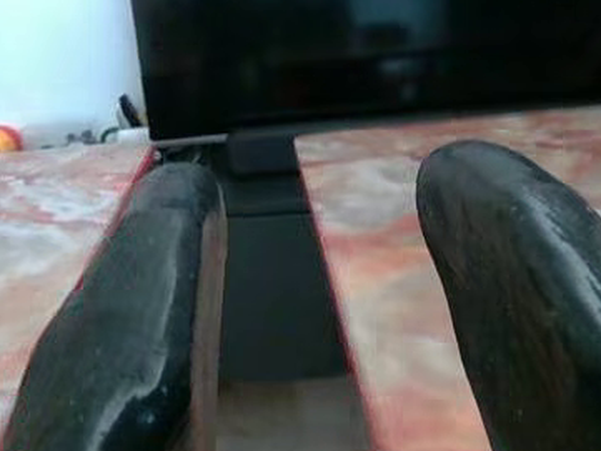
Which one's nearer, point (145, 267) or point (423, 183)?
point (145, 267)
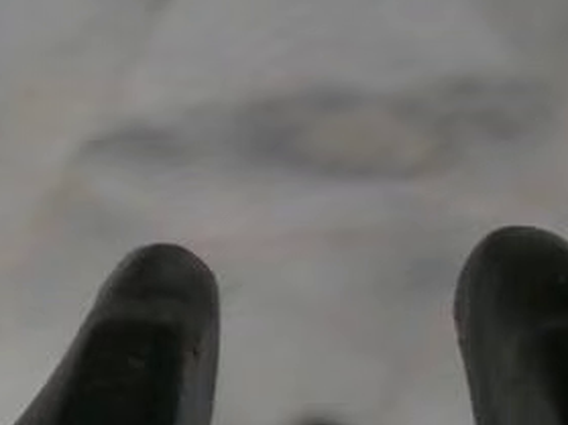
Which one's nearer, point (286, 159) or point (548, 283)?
point (548, 283)
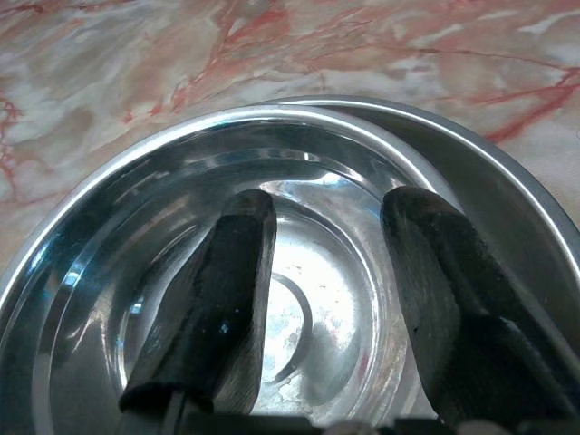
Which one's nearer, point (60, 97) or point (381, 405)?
point (381, 405)
